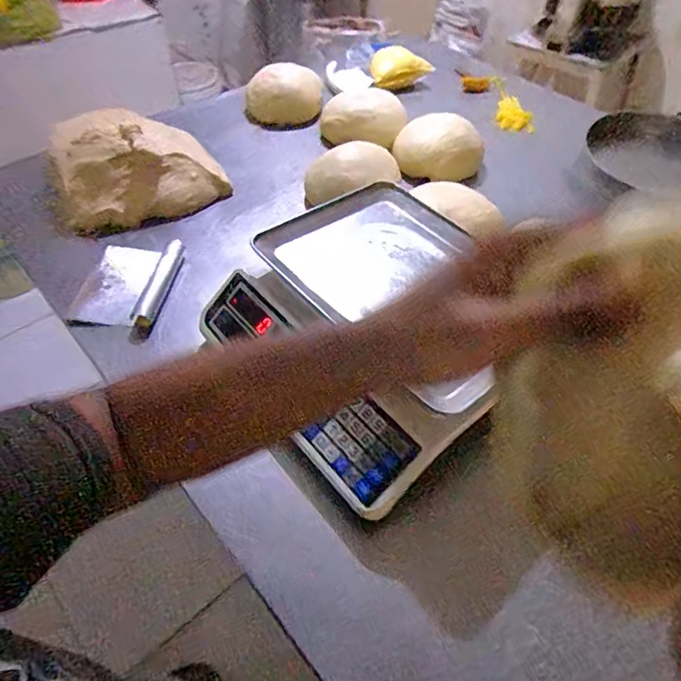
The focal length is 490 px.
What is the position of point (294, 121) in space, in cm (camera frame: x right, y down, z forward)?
(-10.2, -48.3, 108.5)

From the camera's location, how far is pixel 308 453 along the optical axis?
0.47m

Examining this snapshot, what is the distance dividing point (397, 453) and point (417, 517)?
63 mm

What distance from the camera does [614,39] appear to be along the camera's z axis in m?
1.56

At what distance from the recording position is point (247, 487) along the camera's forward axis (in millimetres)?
461

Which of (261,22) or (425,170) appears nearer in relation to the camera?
(425,170)

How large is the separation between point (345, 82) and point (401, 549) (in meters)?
1.03

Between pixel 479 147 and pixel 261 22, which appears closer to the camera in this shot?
pixel 479 147

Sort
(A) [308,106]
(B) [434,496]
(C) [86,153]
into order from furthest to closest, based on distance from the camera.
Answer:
(A) [308,106]
(C) [86,153]
(B) [434,496]

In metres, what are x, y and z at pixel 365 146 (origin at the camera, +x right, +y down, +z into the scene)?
(0.040, -0.316, 0.802)

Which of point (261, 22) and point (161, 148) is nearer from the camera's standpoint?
point (161, 148)

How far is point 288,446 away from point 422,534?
152 mm

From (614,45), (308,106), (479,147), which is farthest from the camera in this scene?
(614,45)

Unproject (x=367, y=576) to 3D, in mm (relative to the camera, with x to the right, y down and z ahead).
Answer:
(25, 221, 460)

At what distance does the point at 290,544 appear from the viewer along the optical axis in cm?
46.1

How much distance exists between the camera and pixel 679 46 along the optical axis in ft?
6.15

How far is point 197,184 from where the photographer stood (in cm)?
76.9

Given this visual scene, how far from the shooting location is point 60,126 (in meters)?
0.77

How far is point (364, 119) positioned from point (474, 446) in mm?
691

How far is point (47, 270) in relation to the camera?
2.600ft

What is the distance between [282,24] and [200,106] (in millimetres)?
1559

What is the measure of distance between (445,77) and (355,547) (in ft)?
3.98

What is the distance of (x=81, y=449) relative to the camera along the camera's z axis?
0.27m
